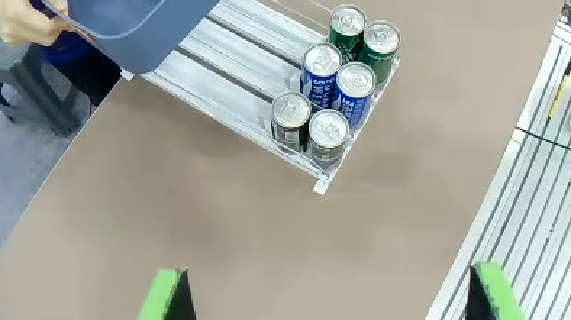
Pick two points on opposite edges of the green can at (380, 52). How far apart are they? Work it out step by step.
Real size ≈ 4.7 cm
Opposite edges: (361, 48), (395, 56)
Size in the image = √((395 - 361)² + (56 - 48)²) = 35 px
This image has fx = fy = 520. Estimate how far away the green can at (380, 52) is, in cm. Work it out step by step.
Depth = focal length · real size / size in the image = 520 · 4.7 / 35 = 69.8 cm
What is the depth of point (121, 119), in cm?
77.8
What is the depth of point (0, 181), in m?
1.584
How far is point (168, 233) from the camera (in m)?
0.717
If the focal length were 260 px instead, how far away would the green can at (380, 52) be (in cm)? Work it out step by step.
Depth = focal length · real size / size in the image = 260 · 4.7 / 35 = 34.9 cm
